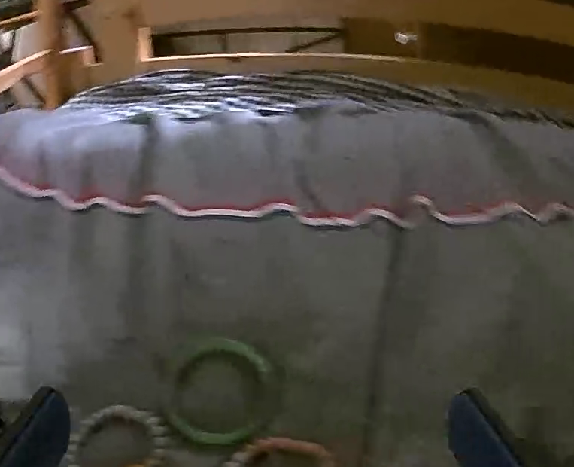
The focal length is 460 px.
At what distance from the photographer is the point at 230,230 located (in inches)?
15.74

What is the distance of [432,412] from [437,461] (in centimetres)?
3.4

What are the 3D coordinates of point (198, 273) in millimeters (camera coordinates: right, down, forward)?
(-70, 31, 362)

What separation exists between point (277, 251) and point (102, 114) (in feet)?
1.350

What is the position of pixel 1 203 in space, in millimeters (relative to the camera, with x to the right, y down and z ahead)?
(-303, -37, 430)

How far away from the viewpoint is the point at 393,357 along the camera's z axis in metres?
0.294

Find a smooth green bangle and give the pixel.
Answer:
[226, 389]

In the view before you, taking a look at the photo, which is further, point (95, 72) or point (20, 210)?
point (95, 72)

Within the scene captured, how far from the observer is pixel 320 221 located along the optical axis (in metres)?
0.410

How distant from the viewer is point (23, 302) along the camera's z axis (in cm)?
35.3

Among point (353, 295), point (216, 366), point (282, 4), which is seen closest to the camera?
point (216, 366)

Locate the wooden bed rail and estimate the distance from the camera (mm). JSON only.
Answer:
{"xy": [382, 7], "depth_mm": 720}

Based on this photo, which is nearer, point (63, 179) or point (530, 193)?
point (530, 193)

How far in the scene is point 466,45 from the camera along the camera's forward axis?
77.4 cm

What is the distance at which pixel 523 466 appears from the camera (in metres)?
0.071

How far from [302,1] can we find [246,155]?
1.324ft

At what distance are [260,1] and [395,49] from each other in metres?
1.049

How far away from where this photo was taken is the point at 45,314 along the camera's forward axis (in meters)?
0.339

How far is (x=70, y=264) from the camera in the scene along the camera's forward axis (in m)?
0.382
